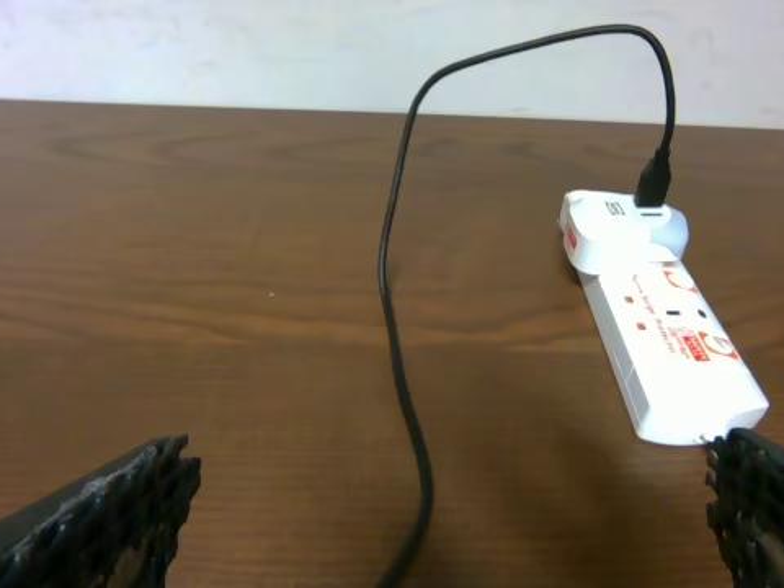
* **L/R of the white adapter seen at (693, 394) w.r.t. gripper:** right
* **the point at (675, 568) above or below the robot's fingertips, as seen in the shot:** below
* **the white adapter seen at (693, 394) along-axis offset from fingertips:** 139 millimeters
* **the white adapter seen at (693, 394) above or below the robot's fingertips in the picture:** above
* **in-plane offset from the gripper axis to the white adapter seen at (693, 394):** 121 millimeters to the right / 79 millimeters down
